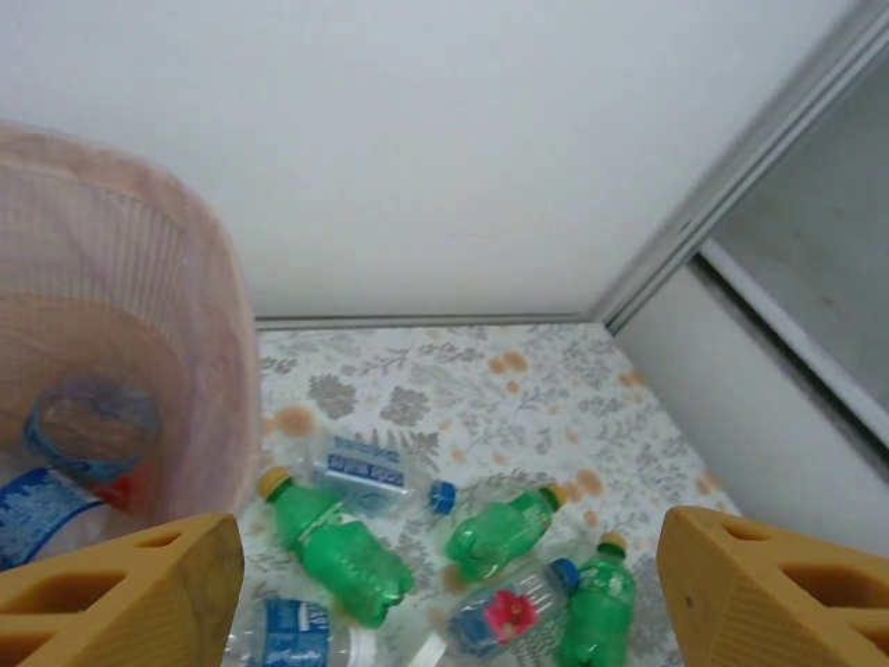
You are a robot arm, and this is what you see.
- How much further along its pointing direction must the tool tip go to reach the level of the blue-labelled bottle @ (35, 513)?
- About 16.1 centimeters, forward only.
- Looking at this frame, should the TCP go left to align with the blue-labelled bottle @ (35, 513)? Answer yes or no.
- Yes
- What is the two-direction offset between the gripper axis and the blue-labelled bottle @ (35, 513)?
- Move the gripper 23.2 centimeters left and 15.1 centimeters down.
